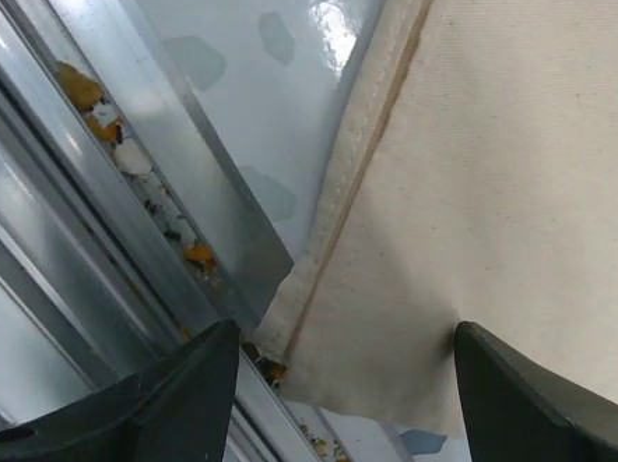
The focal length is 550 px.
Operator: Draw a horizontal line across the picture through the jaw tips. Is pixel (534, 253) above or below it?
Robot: Above.
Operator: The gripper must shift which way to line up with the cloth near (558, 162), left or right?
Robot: Right.
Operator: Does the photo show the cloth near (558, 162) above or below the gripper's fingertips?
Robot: Above.
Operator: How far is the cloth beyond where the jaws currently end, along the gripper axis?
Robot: 33 mm.
